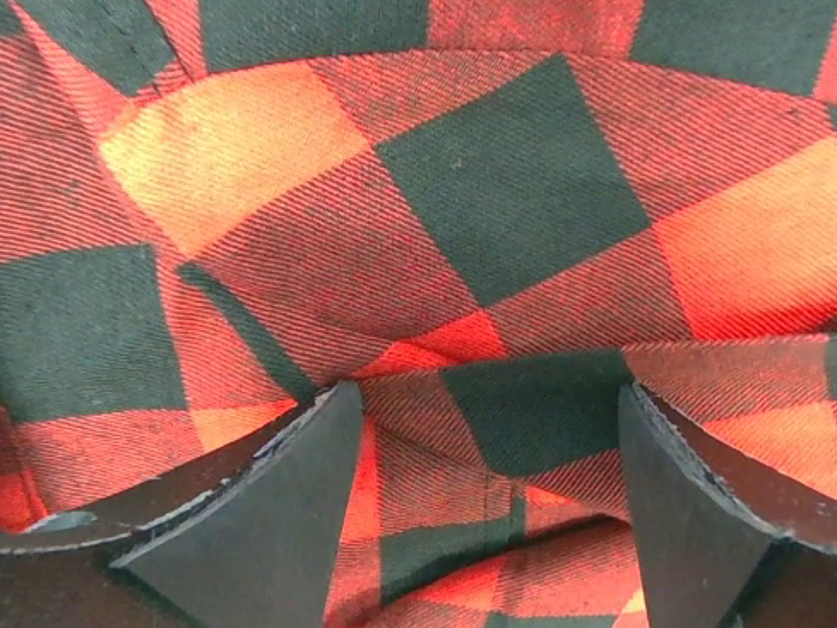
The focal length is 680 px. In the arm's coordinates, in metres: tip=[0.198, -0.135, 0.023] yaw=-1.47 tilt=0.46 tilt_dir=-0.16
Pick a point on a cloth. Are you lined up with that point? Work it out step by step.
Cloth: pixel (492, 161)
Spot straight below the gripper: (490, 396)
Gap right in the image ≈ 0.001 m
Gap up in the image ≈ 0.051 m
Image right, in the arm's axes = (cos(yaw), sin(yaw)) = (cos(-1.47), sin(-1.47)) = (0.101, -0.995)
Image up, in the arm's axes = (-sin(yaw), cos(yaw)) = (0.995, 0.101)
Move = gap right × image right + gap up × image up = 0.001 × (0.101, -0.995) + 0.051 × (0.995, 0.101) = (0.051, 0.004) m
New position = tip + move = (0.198, -0.135) + (0.051, 0.004) = (0.249, -0.131) m
Distance to move = √(0.051² + 0.004²) = 0.051 m
Lined up (within 0.02 m)? 0.051 ≥ 0.02, so no
